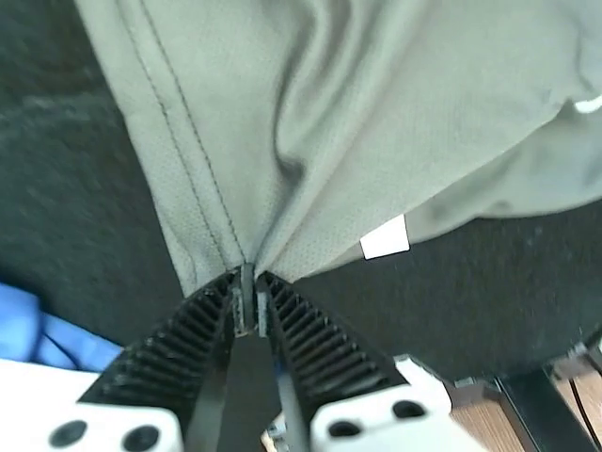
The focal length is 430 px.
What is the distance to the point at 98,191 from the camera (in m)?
0.172

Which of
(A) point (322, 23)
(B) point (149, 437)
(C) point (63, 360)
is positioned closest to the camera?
(B) point (149, 437)

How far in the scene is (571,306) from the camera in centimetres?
25.6

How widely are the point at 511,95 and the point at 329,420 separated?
0.455 feet

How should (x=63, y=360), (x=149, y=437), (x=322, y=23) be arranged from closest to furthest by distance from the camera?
(x=149, y=437) < (x=322, y=23) < (x=63, y=360)

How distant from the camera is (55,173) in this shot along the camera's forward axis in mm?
166

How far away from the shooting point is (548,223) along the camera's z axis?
0.212 metres

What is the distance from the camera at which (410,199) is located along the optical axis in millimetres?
162

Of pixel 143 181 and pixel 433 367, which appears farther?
pixel 433 367

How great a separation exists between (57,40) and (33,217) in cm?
7.4

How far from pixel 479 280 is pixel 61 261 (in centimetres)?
20.7

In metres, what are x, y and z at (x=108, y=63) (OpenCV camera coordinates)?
(-0.059, -0.051, 0.140)

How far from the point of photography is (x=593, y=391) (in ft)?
1.047

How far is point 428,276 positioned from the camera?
224 mm

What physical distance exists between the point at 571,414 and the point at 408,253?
18.3 centimetres

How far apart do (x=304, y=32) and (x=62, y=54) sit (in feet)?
0.262

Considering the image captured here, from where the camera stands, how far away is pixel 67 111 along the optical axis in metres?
0.152

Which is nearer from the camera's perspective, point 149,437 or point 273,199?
point 149,437

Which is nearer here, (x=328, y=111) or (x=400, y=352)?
(x=328, y=111)

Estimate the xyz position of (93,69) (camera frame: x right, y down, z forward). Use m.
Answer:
(-0.066, -0.050, 0.144)

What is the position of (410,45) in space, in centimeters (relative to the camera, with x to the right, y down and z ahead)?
(4.1, -5.9, 14.6)

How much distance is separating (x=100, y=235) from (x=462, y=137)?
15.3cm

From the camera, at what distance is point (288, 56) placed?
0.476 feet
